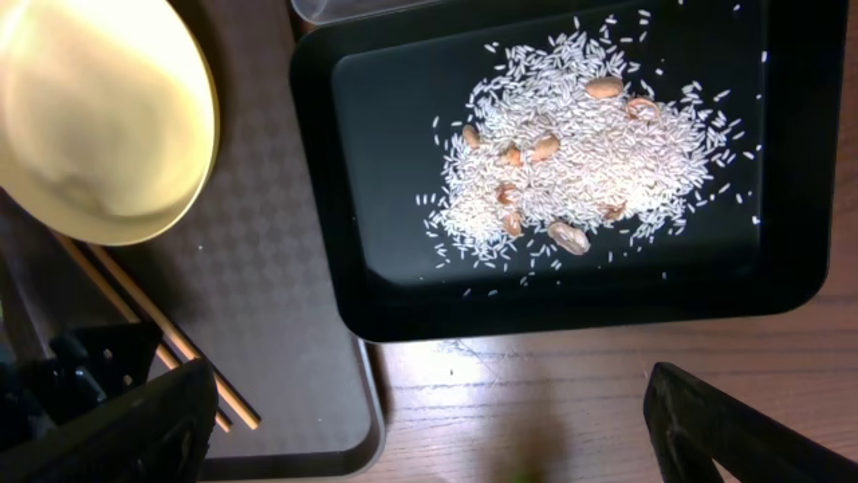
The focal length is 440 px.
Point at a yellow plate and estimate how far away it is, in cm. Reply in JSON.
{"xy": [109, 105], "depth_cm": 29.7}
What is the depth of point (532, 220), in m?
0.277
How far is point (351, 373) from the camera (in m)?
0.327
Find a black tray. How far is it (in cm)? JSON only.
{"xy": [389, 69], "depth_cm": 26.7}
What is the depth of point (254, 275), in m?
0.317
